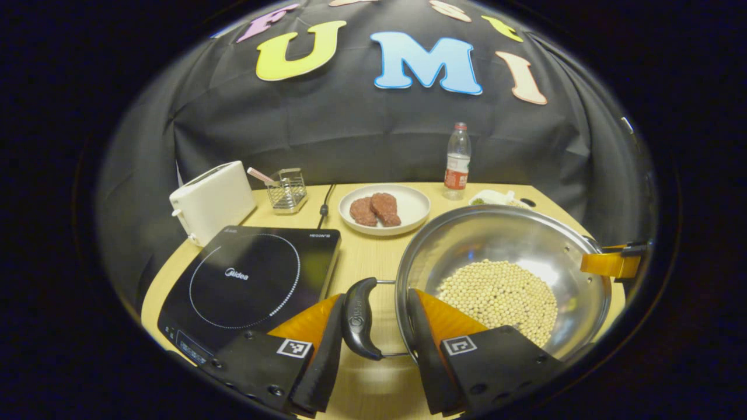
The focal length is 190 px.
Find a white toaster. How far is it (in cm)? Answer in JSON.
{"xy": [213, 203], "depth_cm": 32.1}
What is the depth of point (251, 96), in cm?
39.6
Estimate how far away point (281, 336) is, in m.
0.07
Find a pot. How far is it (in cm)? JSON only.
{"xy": [478, 232], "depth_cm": 22.3}
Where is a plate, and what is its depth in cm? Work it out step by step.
Location: (413, 203)
Opposite edges: (338, 210), (429, 210)
Span in pixels = 429 − 338 = 91 px
Real span ≈ 21.0 cm
Depth = focal length × real span / span in pixels = 190 × 21.0 / 91 = 43.8 cm
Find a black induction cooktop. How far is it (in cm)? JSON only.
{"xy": [255, 277], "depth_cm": 20.3}
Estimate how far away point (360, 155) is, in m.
0.55
